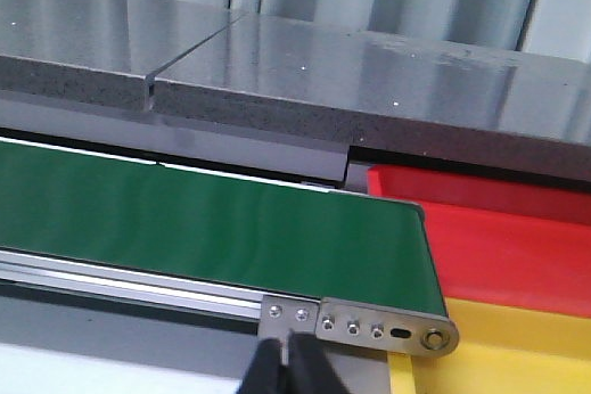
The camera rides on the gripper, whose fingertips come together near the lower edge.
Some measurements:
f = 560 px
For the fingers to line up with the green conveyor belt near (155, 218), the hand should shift 9 centimeters to the left.
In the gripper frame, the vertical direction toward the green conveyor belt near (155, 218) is down.
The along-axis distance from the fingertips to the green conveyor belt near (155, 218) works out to 26 centimeters.
